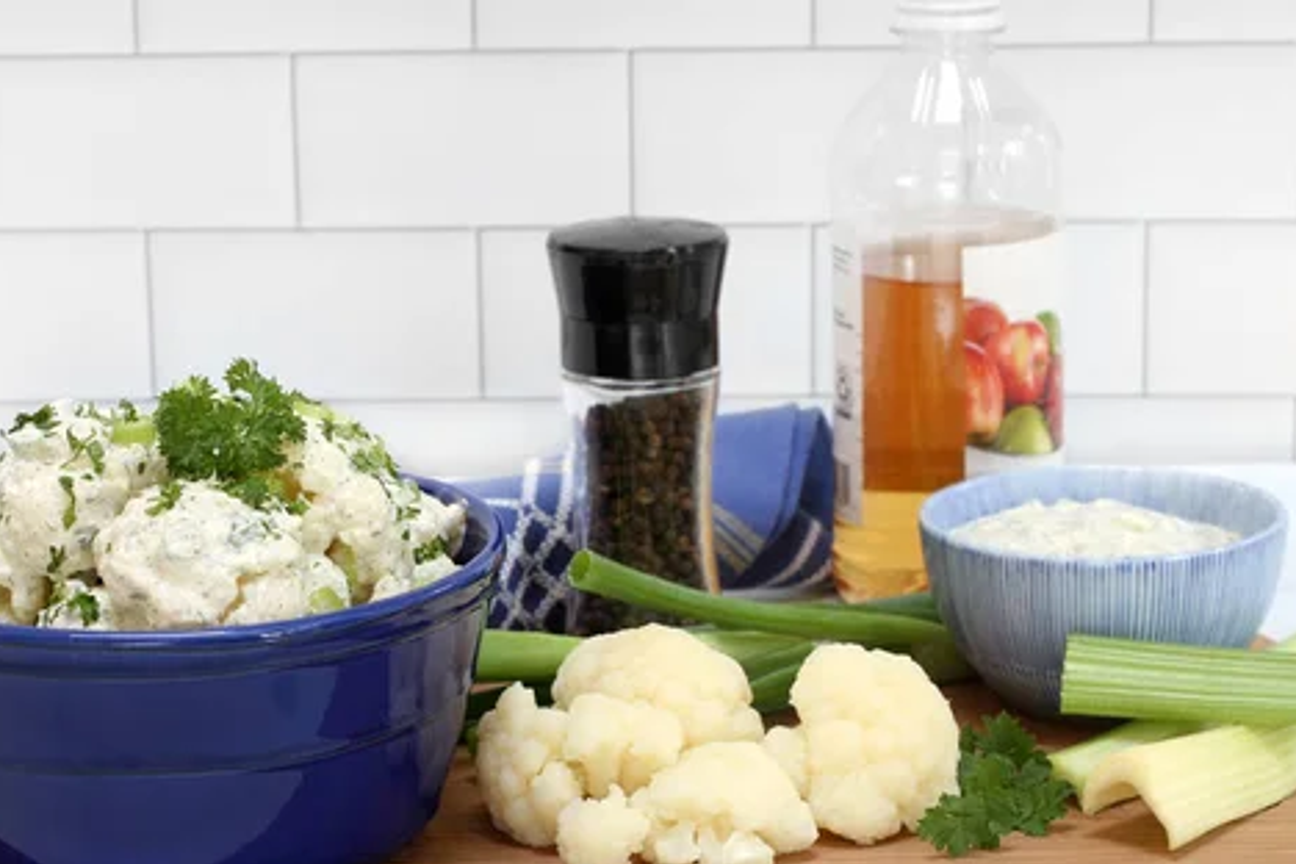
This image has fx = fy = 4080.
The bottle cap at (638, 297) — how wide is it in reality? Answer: around 0.05 m
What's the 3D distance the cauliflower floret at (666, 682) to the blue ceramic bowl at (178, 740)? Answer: around 0.17 m
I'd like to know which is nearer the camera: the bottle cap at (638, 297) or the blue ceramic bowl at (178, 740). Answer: the blue ceramic bowl
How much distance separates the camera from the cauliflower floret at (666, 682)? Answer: around 1.19 m
